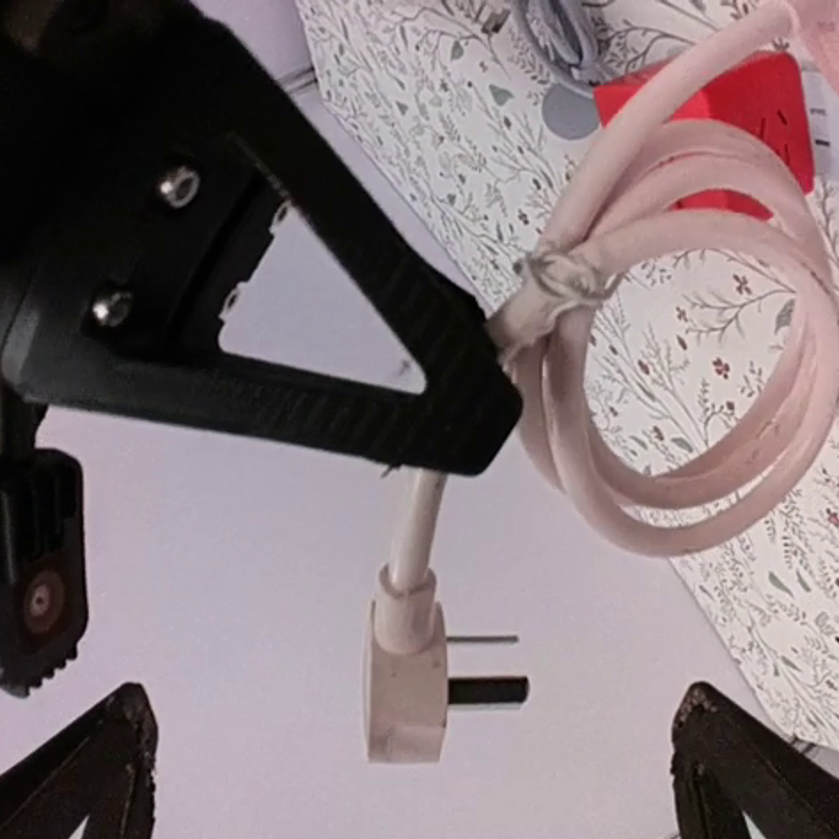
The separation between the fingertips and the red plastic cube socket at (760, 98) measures 214 mm.
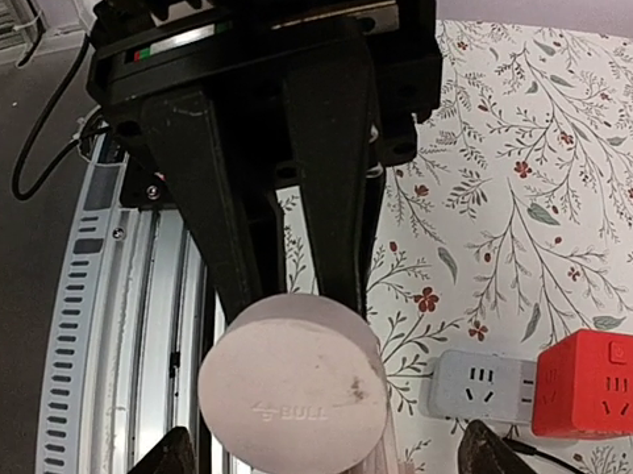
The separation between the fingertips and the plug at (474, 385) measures 209 mm.
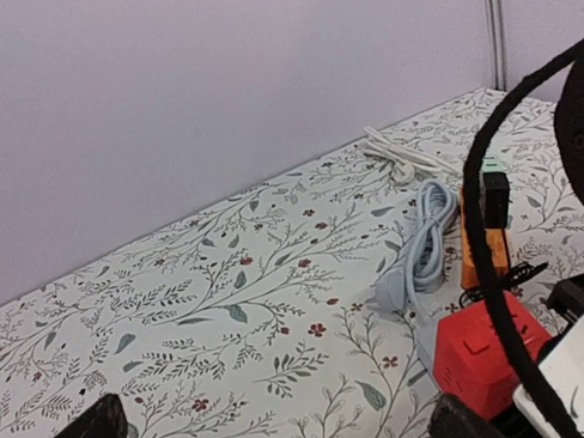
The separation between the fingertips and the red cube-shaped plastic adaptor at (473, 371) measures 161 mm.
